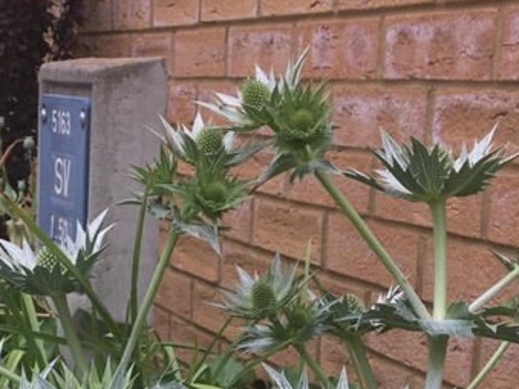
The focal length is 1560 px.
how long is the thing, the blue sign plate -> approx. 0.18 m
